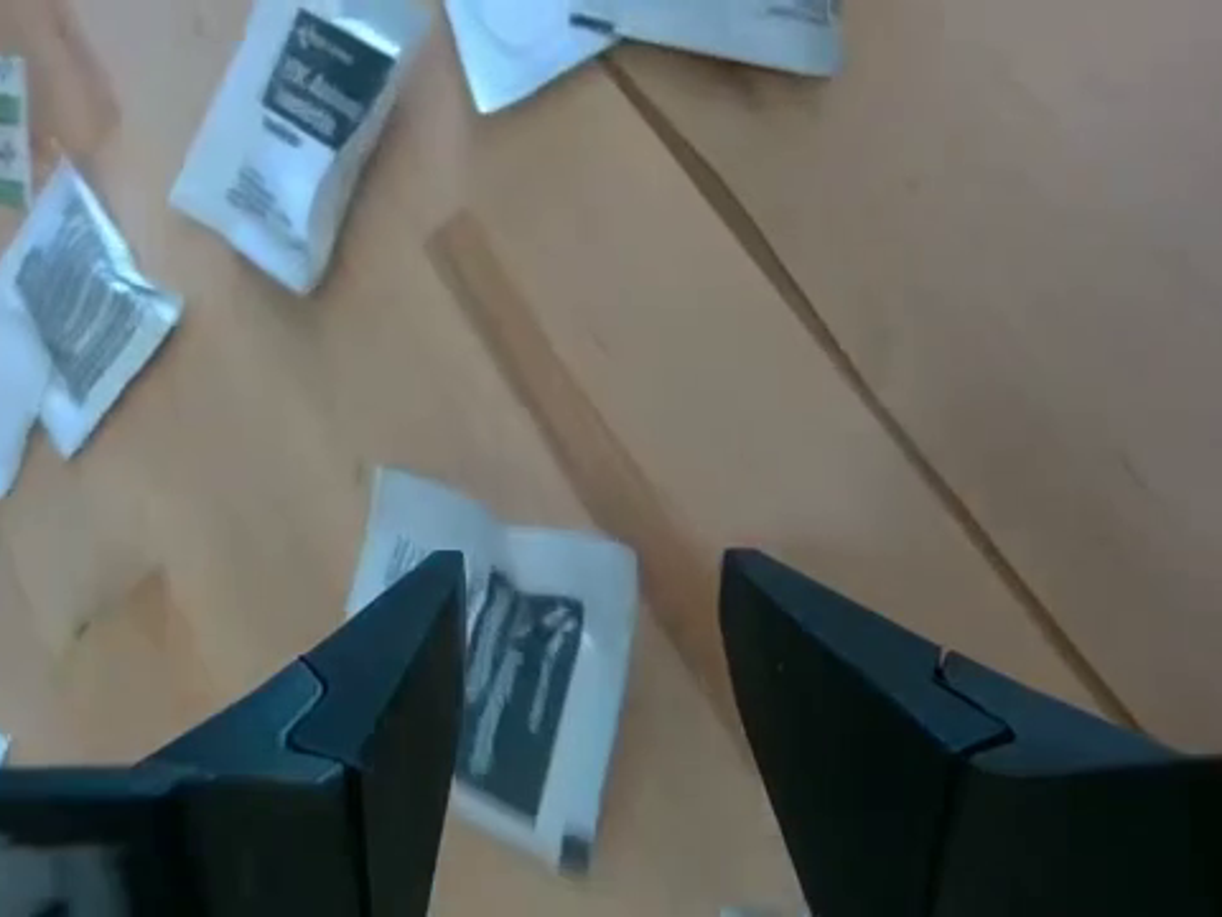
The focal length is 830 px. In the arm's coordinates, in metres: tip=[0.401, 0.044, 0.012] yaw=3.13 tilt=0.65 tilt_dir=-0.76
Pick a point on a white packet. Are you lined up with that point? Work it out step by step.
White packet: at (301, 103)
Spot straight below the gripper: (669, 583)
Offset right in the image ≈ -0.072 m
Offset up in the image ≈ 0.090 m
Image right, in the arm's axes = (cos(yaw), sin(yaw)) = (cos(3.13), sin(3.13)) = (-1.000, 0.012)
Image up, in the arm's axes = (-sin(yaw), cos(yaw)) = (-0.012, -1.000)
Move = offset right × image right + offset up × image up = -0.072 × (-1.000, 0.012) + 0.090 × (-0.012, -1.000) = (0.071, -0.091) m
Target = tip + move = (0.401, 0.044) + (0.071, -0.091) = (0.472, -0.047) m
Distance to move = √(0.071² + (-0.091)²) = 0.115 m
Lined up (within 0.02 m)? 0.115 ≥ 0.02, so no
